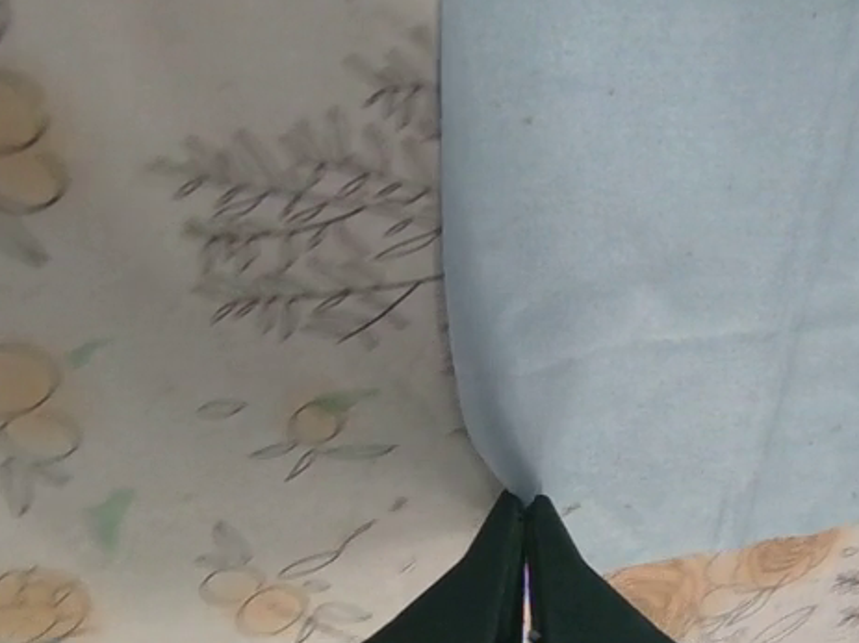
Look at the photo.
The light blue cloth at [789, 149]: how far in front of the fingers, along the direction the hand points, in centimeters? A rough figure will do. ~3 cm.
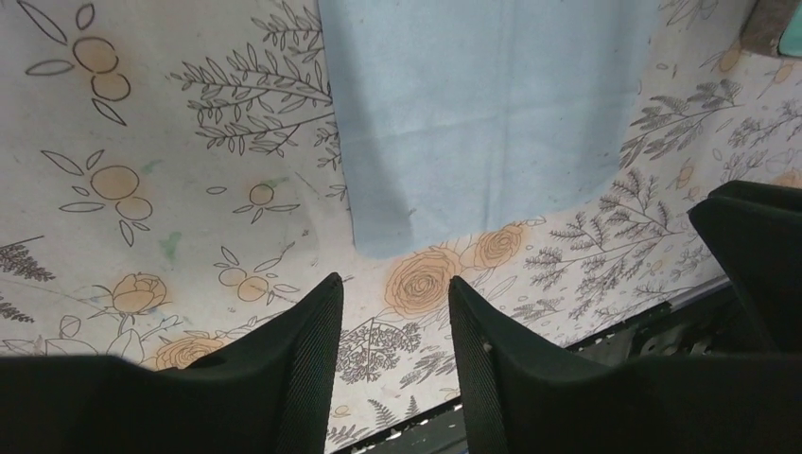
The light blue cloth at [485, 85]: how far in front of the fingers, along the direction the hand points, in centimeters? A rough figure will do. ~6 cm.
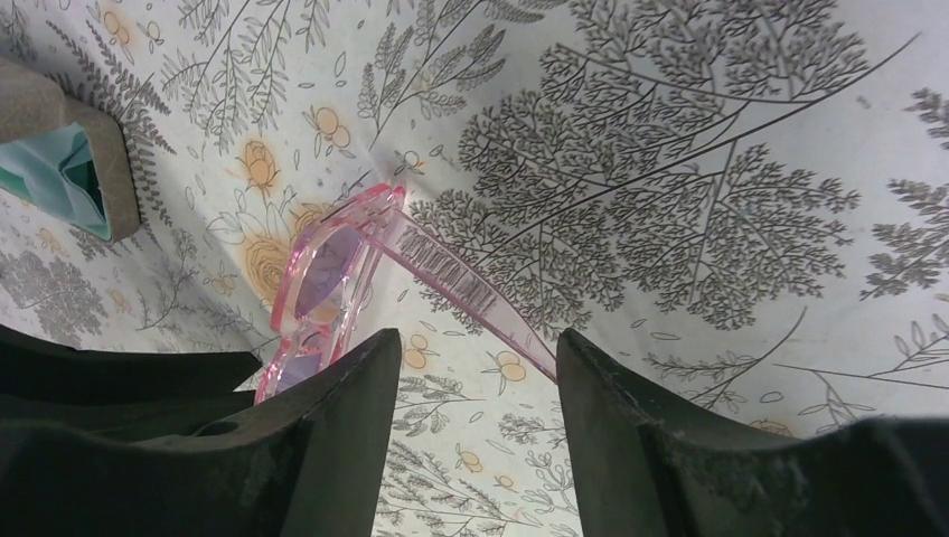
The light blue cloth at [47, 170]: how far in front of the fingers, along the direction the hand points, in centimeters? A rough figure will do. ~10 cm.
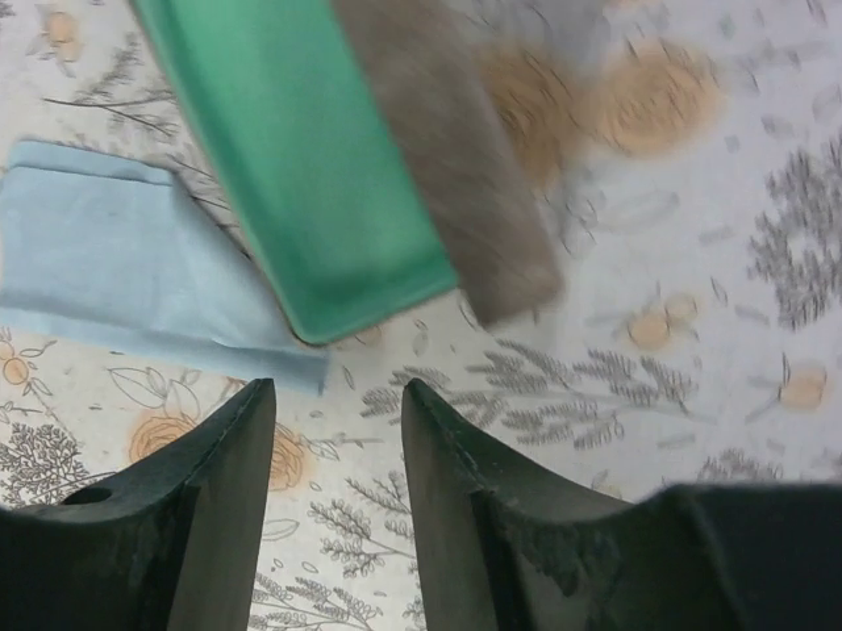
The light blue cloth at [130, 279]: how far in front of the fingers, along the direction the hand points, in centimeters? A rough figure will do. ~7 cm.
